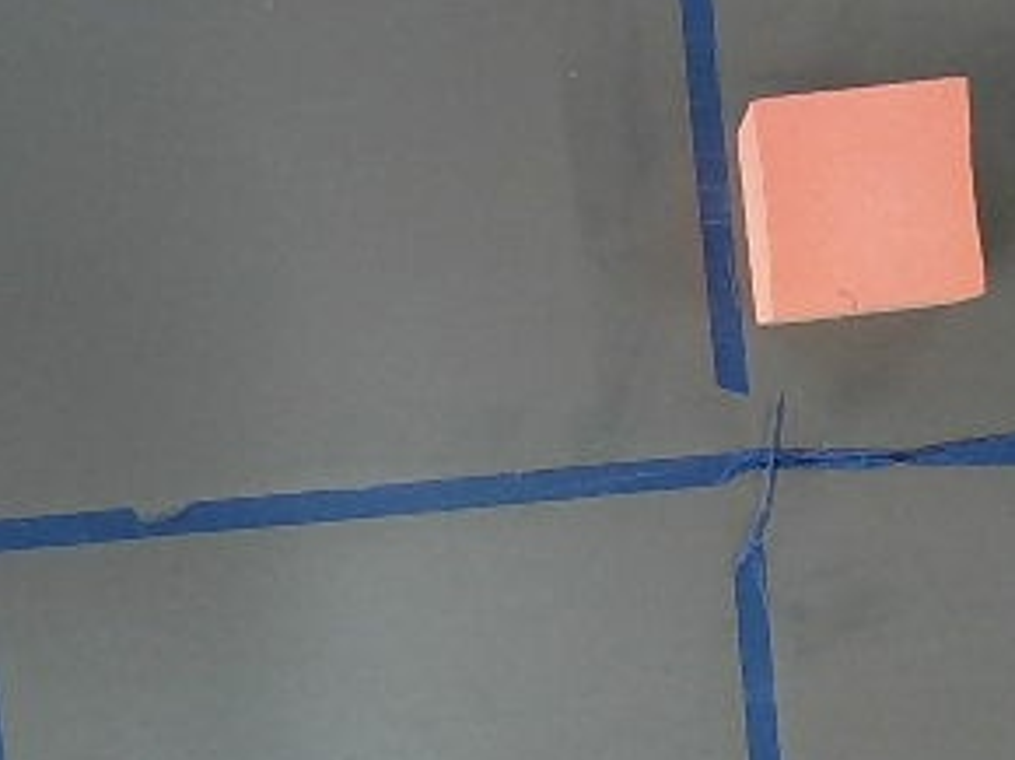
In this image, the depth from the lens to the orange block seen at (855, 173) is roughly 45.2 centimetres.
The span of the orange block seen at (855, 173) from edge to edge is 6.2 centimetres.
